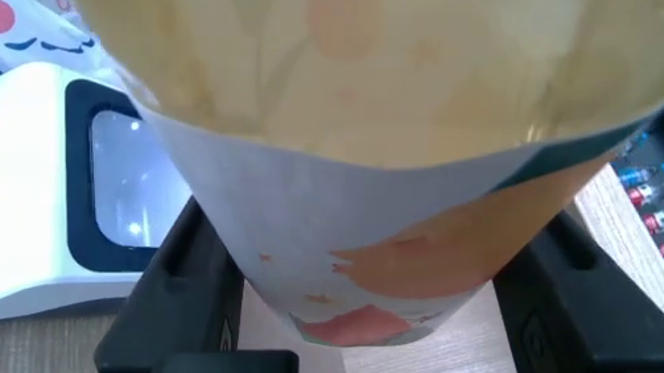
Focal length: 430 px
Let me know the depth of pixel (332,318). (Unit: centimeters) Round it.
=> 9 centimeters
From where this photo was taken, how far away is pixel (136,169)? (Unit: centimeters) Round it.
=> 19 centimeters
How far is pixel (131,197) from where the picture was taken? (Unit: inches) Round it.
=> 7 inches
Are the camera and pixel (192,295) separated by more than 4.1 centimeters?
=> yes
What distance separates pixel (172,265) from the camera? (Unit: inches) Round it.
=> 3 inches
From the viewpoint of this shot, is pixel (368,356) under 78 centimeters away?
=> yes
